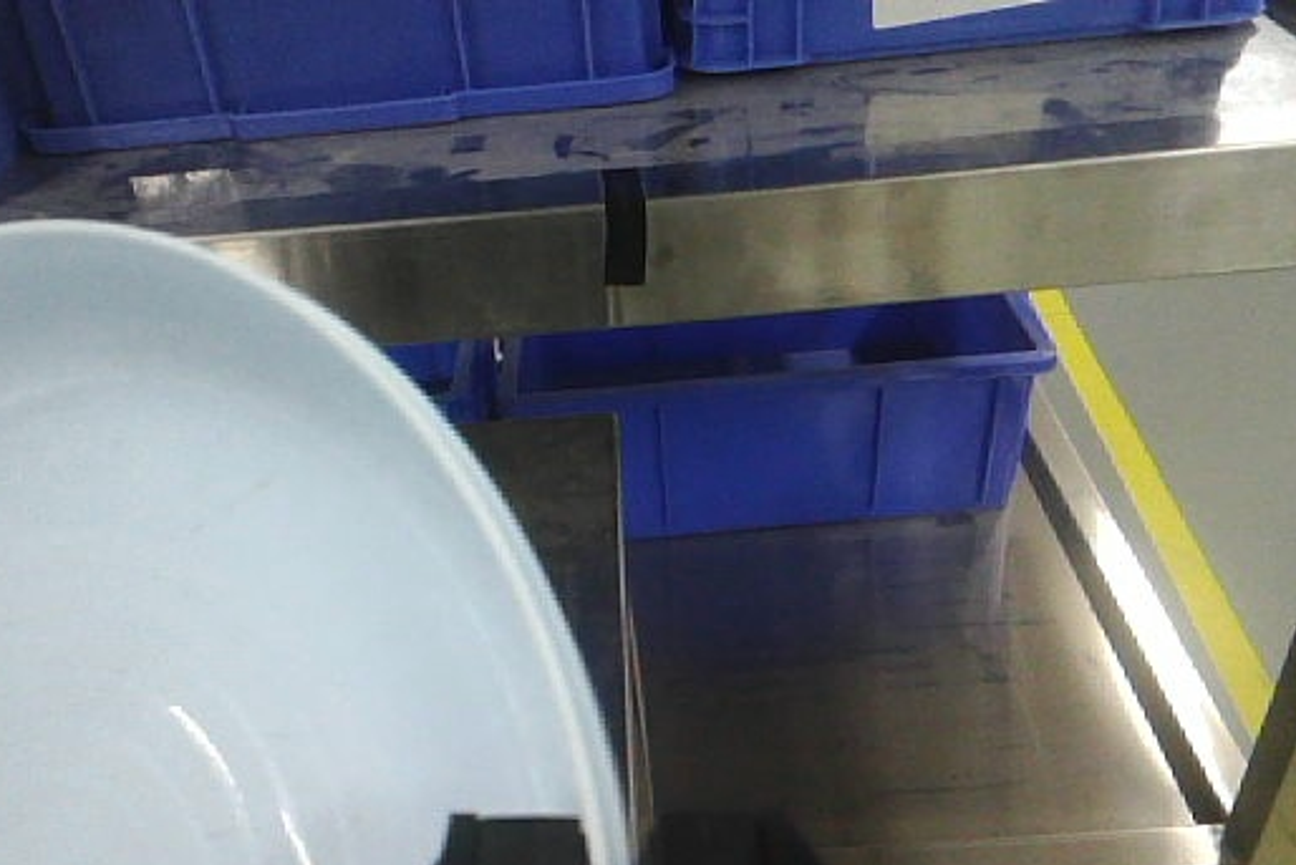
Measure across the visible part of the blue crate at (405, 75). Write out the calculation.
Actual span ≈ 33.1 cm
Opposite edges: (41, 75), (671, 75)
Span in the image = 671 - 41 = 630 px
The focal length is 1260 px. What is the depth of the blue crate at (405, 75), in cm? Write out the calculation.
Depth = focal length · actual span / span in the image = 1260 · 33.1 / 630 = 66.2 cm
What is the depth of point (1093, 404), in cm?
205.3
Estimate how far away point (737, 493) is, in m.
1.158
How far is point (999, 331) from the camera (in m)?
1.181
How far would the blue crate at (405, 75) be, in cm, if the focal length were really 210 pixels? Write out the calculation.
Depth = focal length · actual span / span in the image = 210 · 33.1 / 630 = 11.0 cm
